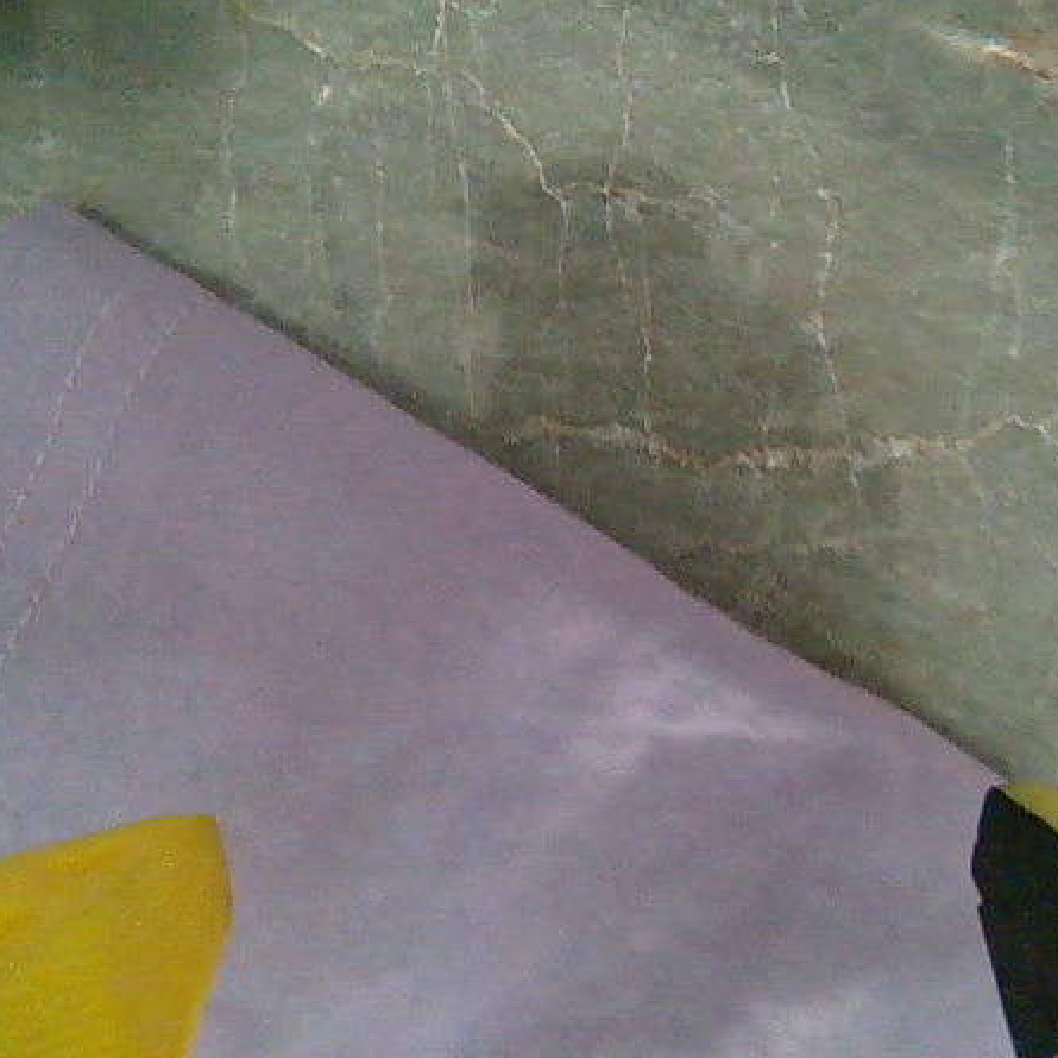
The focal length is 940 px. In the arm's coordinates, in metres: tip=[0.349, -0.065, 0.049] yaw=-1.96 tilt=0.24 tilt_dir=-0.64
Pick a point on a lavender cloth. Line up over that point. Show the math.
Lavender cloth: at (160, 569)
Where the gripper would land: (583, 687)
Gap right in the image ≈ -0.055 m
Gap up in the image ≈ 0.018 m
Image right, in the arm's axes = (cos(yaw), sin(yaw)) = (cos(-1.96), sin(-1.96)) = (-0.379, -0.925)
Image up, in the arm's axes = (-sin(yaw), cos(yaw)) = (0.925, -0.379)
Move = gap right × image right + gap up × image up = -0.055 × (-0.379, -0.925) + 0.018 × (0.925, -0.379) = (0.037, 0.044) m
New position = tip + move = (0.349, -0.065) + (0.037, 0.044) = (0.386, -0.021) m
Length of the move = √(0.037² + 0.044²) = 0.057 m
Lined up before the move (within 0.02 m)? 0.057 ≥ 0.02, so no
